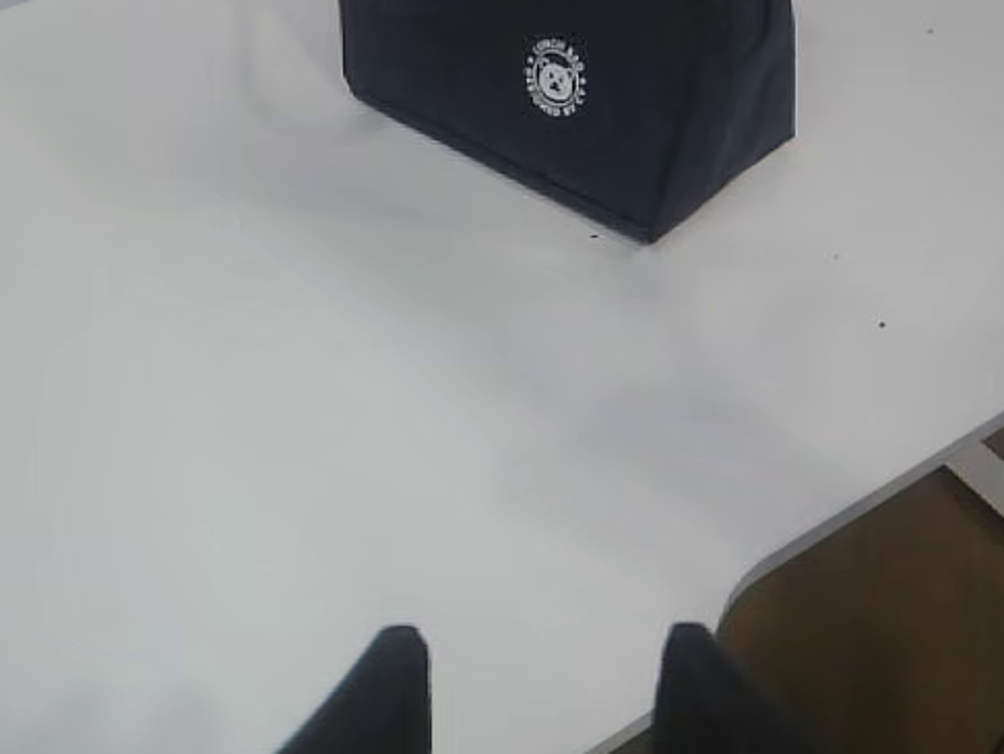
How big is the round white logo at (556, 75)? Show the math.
True span ≈ 3.4 cm
Edge pixels: (556, 40), (556, 116)
Apparent span = 116 - 40 = 76 px
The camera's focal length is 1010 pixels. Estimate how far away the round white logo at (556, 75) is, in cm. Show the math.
Depth = focal length * true span / apparent span = 1010 * 3.4 / 76 = 45.2 cm
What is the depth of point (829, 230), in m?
0.50
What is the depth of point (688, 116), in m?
0.44
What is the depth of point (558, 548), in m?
0.40
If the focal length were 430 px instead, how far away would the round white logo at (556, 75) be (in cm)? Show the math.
Depth = focal length * true span / apparent span = 430 * 3.4 / 76 = 19.2 cm
